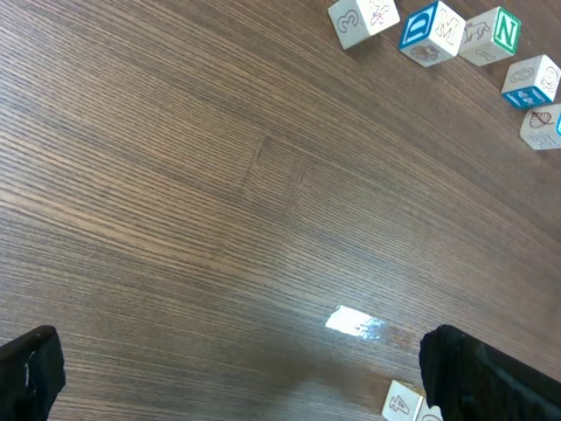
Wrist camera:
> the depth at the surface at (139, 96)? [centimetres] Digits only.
21.1
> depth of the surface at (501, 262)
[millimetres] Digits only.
375
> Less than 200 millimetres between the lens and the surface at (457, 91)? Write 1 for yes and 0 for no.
0
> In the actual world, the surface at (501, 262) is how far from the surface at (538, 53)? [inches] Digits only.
8.1
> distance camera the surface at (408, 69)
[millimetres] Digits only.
307
